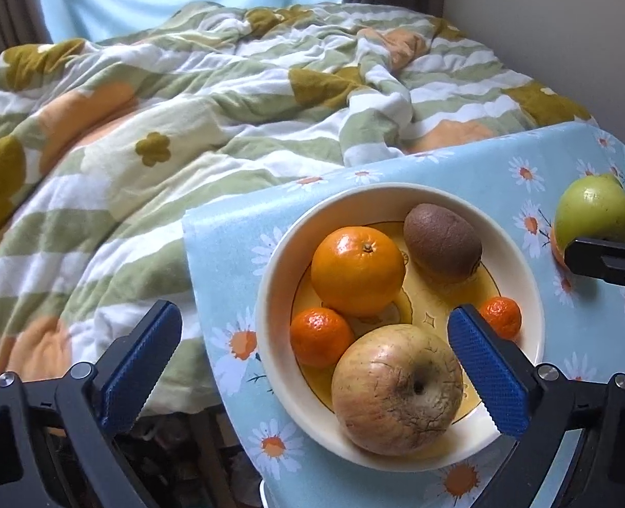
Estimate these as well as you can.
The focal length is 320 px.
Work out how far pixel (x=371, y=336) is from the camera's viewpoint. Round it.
0.16 m

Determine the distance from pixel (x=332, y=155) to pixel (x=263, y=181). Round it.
0.14 m

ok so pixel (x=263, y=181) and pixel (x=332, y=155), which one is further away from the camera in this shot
pixel (x=332, y=155)

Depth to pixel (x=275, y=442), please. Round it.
0.18 m

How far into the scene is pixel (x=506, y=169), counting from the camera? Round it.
0.30 m

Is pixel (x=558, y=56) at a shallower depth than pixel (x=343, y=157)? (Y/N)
N

